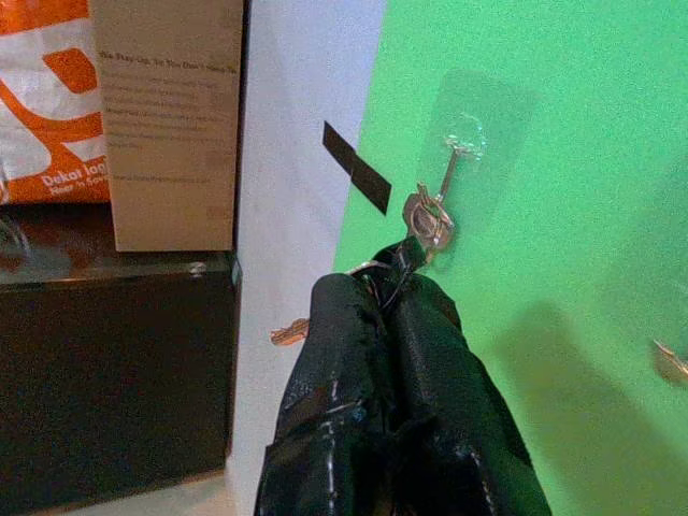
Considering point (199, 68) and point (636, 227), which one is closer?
point (636, 227)

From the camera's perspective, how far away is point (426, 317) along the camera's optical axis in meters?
0.078

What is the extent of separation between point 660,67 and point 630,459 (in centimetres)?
10.2

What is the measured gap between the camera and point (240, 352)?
26.09 inches

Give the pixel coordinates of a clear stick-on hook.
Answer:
[466,134]

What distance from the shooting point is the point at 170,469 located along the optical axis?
2.612 ft

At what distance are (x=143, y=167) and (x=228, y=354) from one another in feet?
1.014

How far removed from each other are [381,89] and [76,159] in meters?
0.551

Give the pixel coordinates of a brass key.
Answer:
[288, 332]

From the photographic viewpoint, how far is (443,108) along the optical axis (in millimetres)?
184

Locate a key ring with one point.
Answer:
(371, 266)

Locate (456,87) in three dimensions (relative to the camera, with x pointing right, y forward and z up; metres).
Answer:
(0.045, 0.176, 0.068)

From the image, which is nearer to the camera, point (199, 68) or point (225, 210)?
point (199, 68)

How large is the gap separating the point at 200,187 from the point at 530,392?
0.503 m

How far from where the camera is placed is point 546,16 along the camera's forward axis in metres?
0.136

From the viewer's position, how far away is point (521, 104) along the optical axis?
0.146 meters

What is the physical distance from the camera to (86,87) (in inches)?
22.56

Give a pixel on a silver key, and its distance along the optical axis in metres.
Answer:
(431, 219), 0.178 metres

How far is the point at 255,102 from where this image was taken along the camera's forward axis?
1.615 feet

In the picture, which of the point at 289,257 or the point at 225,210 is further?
the point at 225,210

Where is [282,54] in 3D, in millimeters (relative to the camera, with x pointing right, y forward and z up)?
(-58, 397, 184)
